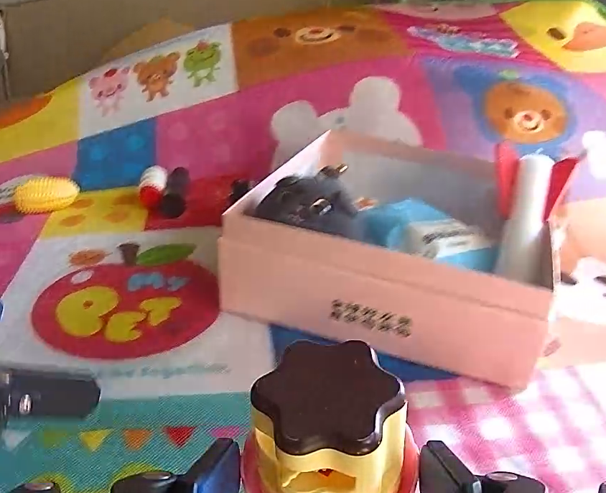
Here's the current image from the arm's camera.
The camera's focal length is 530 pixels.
Checking: how far is pixel <179, 256> from my camera right now? -> About 402 mm from the camera.
Report the depth value at the pink cardboard box at <378, 300>. -> 296 mm.
For this image, is the yellow pudding toy at <327, 450> less than 41 mm away from the camera? True or false? -> False.
In the actual world, pixel <204, 427> is how far from the pink cardboard box at <378, 300>? -> Estimated: 118 mm.
Could you estimate how much farther the bright patchwork cartoon play mat at <464, 55> is from the camera than pixel <601, 432>? -> Estimated 303 mm.
In this image, which is closer: pixel <192, 176> or pixel <204, 427>? -> Pixel <204, 427>, I think.
Quick one: depth of pixel <151, 65>? -> Around 597 mm.
Let me know the depth of pixel <65, 71>. -> Estimated at 1304 mm.
